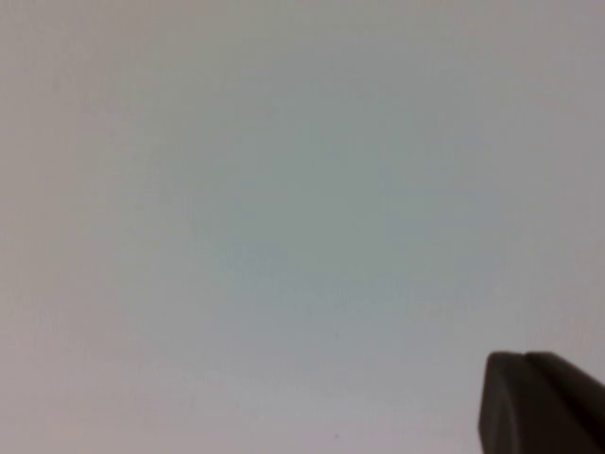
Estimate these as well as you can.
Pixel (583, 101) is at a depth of 46.3 cm.
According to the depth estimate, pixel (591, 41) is 45.4 cm from the camera.
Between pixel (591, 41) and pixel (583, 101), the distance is 4.7 cm.
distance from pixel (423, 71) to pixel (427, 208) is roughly 11.2 cm
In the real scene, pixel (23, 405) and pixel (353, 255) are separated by 32.6 cm, point to point.
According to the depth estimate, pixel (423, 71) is 46.2 cm from the camera.
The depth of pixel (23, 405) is 51.9 cm.
